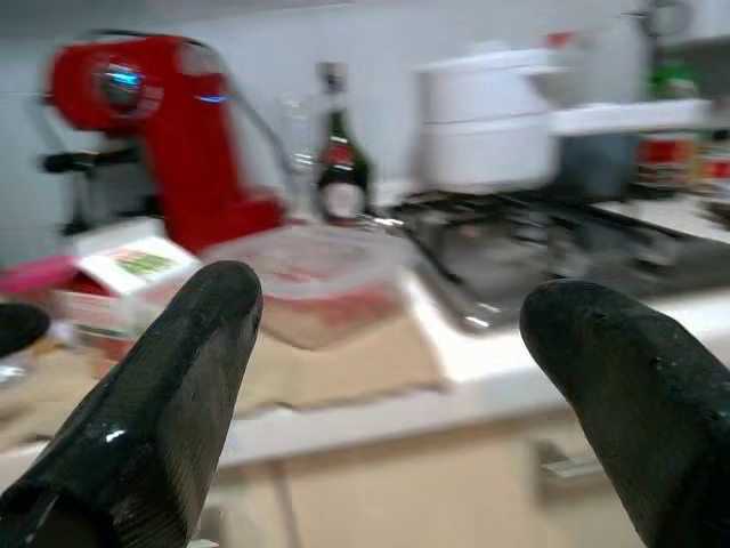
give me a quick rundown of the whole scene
A blurry view of a kitchen counter, with two black gripper fingers in the foreground. A red machine, a dark bottle, a clear plastic container and some packaging are on the left, and a gas stove with a white pot is on the right. Light-coloured cabinets run below the countertop.
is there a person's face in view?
No, no face visible.
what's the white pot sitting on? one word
Stove
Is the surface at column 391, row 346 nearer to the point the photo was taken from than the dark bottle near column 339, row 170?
yes
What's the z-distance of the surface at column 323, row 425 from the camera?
The camera is 281 millimetres from the surface at column 323, row 425.
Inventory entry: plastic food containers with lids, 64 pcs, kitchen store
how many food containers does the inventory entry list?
The entry lists 64 pcs.
